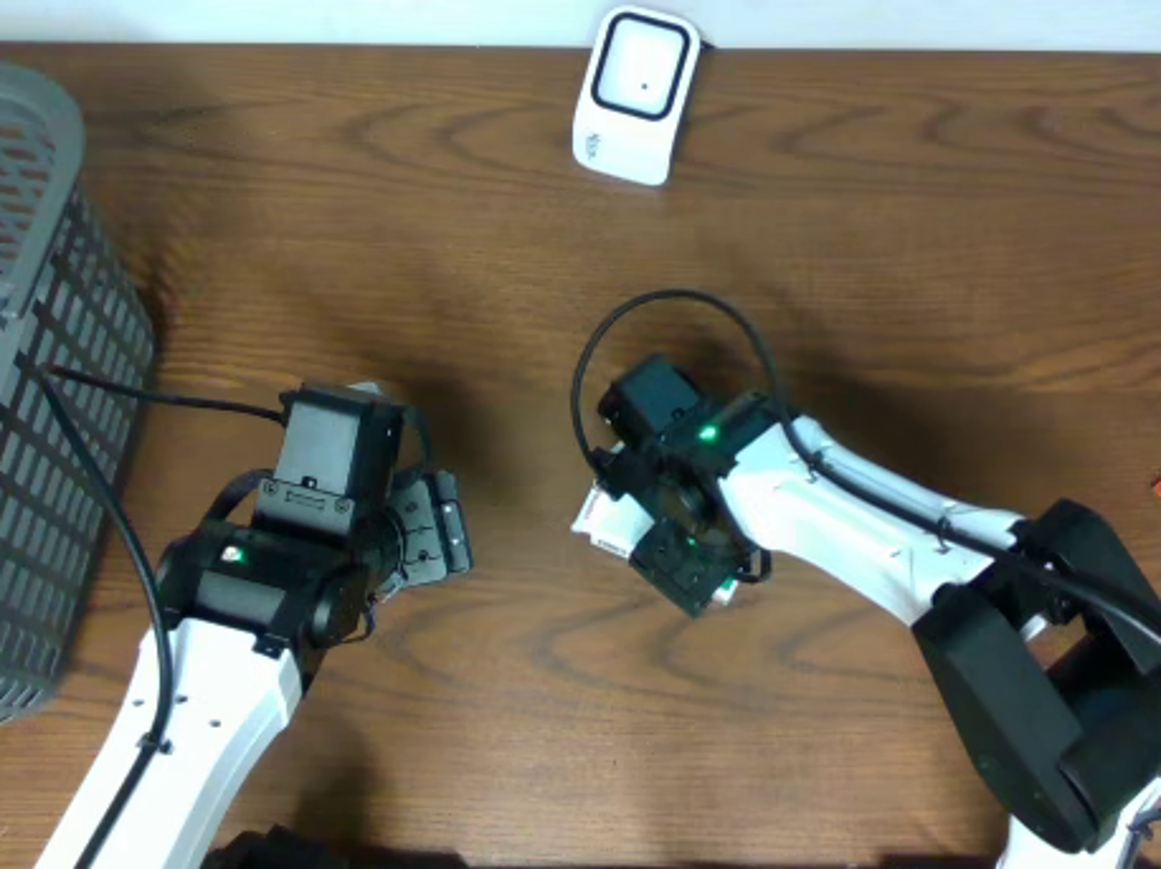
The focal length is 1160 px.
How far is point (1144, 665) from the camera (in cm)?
48.5
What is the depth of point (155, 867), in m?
0.452
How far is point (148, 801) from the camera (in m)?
0.462
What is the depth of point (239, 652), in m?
0.505
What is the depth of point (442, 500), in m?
0.732
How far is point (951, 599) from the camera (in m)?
0.484
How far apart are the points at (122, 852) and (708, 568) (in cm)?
46.0
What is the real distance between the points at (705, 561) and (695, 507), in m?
0.152
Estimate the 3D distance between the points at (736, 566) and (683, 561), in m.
0.038
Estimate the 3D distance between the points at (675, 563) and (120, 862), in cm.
45.1
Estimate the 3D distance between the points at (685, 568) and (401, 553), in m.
0.217
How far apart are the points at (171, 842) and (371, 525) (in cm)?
23.2
